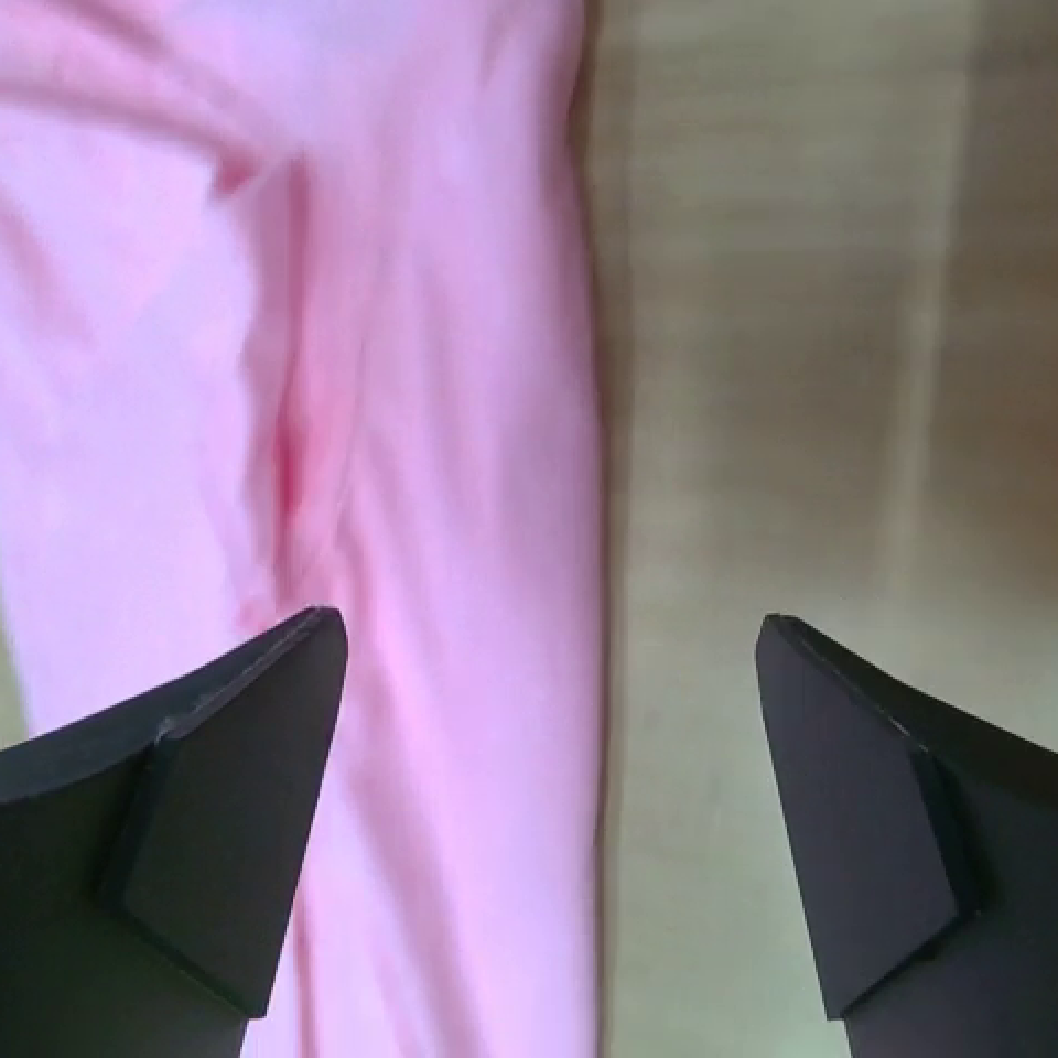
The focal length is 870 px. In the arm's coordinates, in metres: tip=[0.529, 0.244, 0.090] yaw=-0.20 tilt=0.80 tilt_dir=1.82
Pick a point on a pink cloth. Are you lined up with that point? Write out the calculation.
Pink cloth: at (261, 241)
Spot straight below the gripper: (664, 559)
Error right in the picture ≈ -0.117 m
Error up in the picture ≈ 0.080 m
Picture right, in the arm's axes = (cos(yaw), sin(yaw)) = (cos(-0.20), sin(-0.20)) = (0.980, -0.199)
Picture up, in the arm's axes = (-sin(yaw), cos(yaw)) = (0.199, 0.980)
Move = error right · picture right + error up · picture up = -0.117 · (0.980, -0.199) + 0.080 · (0.199, 0.980) = (-0.099, 0.102) m
New position = tip + move = (0.529, 0.244) + (-0.099, 0.102) = (0.430, 0.346) m
Distance to move = √((-0.099)² + 0.102²) = 0.142 m
Lined up (within 0.02 m)? 0.142 ≥ 0.02, so no
